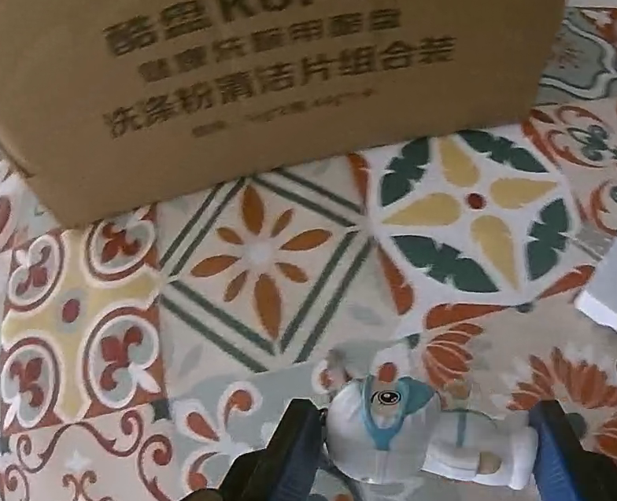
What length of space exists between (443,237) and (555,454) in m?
0.111

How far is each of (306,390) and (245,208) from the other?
8.3 cm

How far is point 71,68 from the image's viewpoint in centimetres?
14.3

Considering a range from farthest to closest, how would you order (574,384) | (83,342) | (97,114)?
(83,342)
(97,114)
(574,384)

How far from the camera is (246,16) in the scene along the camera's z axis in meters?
0.144

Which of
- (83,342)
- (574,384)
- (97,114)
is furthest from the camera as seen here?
(83,342)

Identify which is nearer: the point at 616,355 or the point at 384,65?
the point at 616,355

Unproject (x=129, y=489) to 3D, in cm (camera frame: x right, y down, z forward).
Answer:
(-6.9, 8.2, 15.1)

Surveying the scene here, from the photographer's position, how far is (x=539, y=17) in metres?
0.156

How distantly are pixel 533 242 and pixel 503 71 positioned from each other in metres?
0.073

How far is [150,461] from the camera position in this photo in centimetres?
15.5

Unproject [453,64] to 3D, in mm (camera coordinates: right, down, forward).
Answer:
(54, -74, 174)

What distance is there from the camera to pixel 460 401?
0.485ft

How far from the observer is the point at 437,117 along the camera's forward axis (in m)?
0.200

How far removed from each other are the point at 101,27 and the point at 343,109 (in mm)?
100

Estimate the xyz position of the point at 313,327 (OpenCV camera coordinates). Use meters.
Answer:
(0.002, 0.027, 0.171)

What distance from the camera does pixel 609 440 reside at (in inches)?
5.10

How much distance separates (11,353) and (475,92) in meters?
0.236

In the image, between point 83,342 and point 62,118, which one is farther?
point 83,342

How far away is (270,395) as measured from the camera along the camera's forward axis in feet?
0.527

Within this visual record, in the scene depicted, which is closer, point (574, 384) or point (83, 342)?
point (574, 384)

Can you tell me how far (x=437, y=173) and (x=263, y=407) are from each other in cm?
11.9

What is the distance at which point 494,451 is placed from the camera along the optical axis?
95 millimetres
